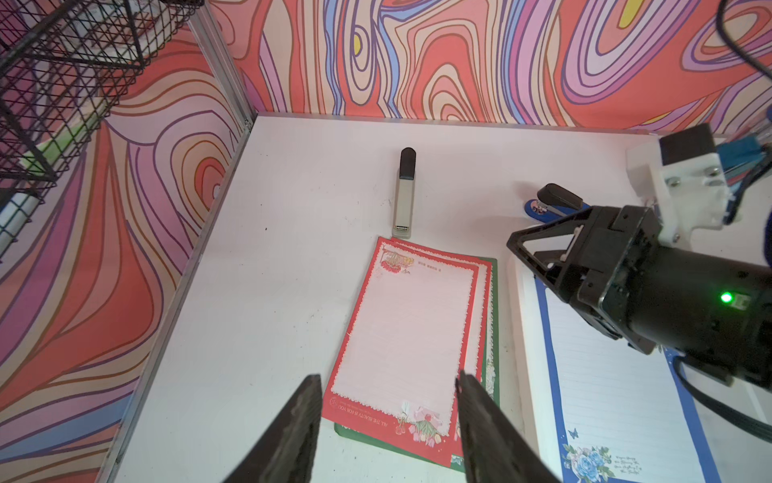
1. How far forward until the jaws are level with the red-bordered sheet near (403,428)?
Something like 13.7 cm.
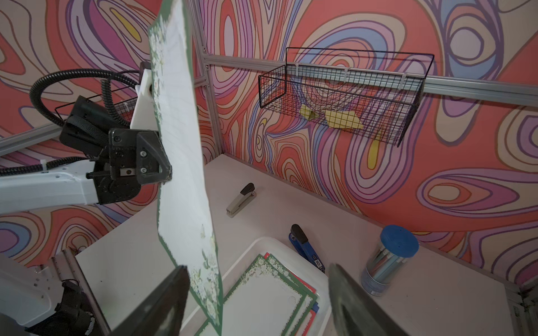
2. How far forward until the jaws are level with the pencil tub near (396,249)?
Something like 22.4 cm.
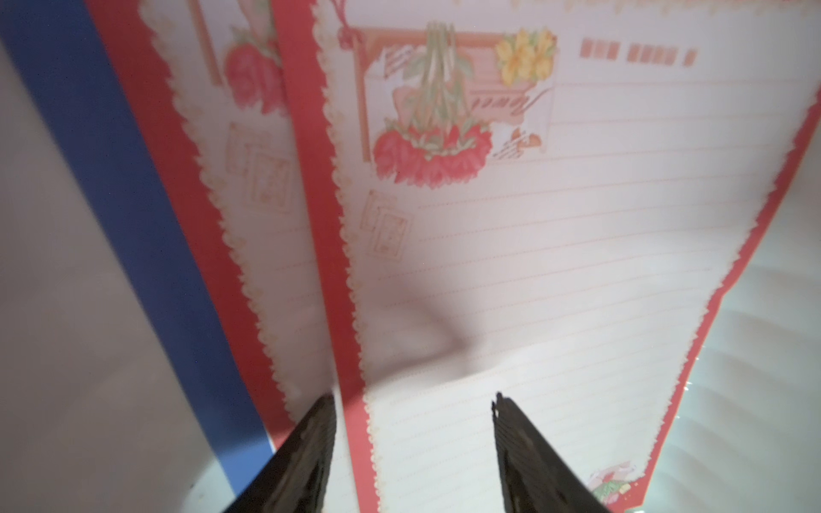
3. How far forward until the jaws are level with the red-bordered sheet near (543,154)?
Something like 2.3 cm.
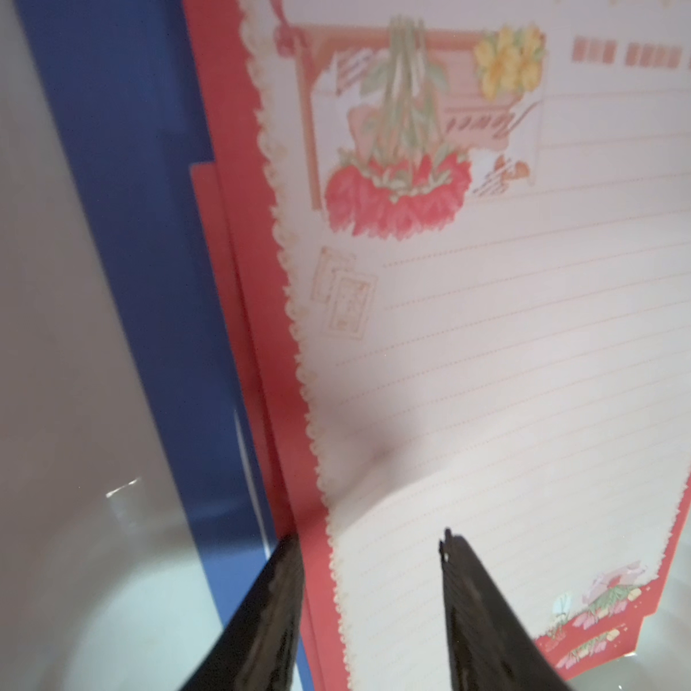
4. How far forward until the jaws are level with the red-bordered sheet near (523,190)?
Something like 2.7 cm.
